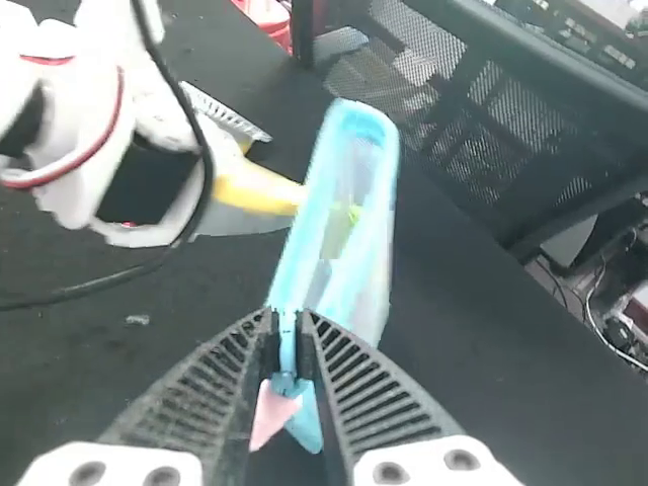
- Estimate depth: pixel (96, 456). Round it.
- Roughly 7 cm.
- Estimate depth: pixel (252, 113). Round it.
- Roughly 50 cm.
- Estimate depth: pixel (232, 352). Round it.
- Roughly 11 cm.
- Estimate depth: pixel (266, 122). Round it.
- Roughly 50 cm.
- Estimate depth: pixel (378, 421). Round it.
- Roughly 9 cm.
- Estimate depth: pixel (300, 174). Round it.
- Roughly 47 cm.
